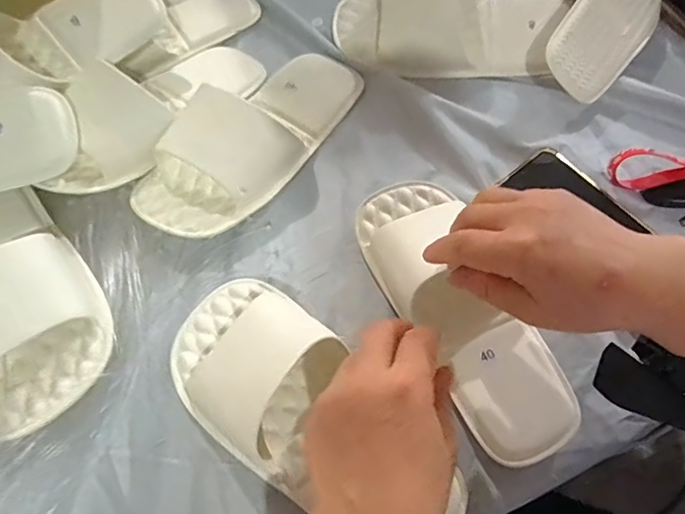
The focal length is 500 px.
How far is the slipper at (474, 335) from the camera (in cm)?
37.5
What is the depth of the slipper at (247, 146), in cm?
44.6
